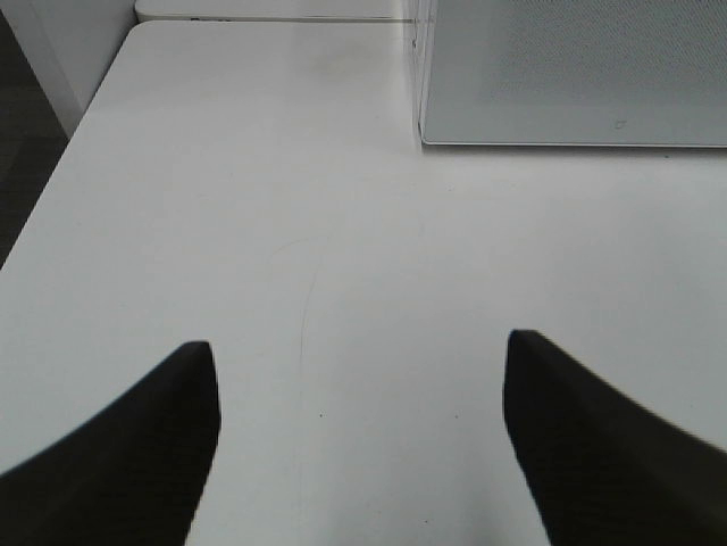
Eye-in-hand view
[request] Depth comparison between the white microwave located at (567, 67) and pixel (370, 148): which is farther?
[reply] pixel (370, 148)
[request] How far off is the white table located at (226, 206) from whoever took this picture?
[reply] 497 mm
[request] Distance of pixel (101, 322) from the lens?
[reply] 418 mm
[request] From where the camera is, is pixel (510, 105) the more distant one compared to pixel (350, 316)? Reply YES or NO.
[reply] YES
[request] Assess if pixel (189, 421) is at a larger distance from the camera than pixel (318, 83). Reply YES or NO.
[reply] NO
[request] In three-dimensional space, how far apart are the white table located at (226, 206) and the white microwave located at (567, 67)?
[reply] 308 mm
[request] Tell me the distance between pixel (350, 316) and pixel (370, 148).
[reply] 196 mm
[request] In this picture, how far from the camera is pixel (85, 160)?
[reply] 541 mm
